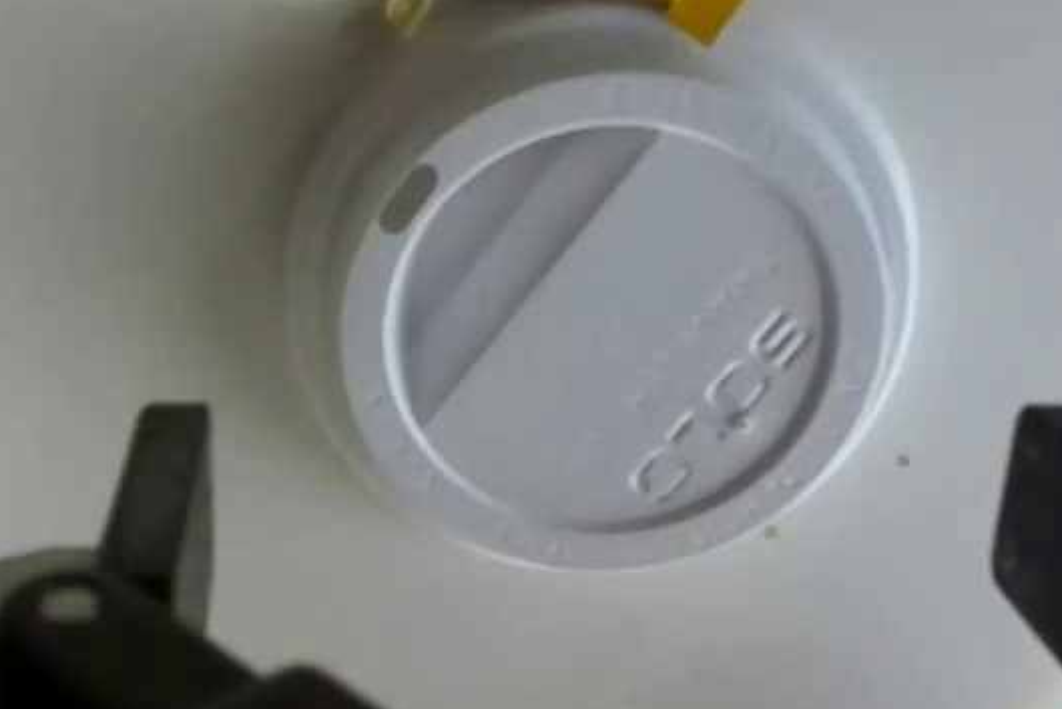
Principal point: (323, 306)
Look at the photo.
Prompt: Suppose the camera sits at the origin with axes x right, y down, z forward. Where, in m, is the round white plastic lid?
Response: (0.040, -0.010, 0.210)

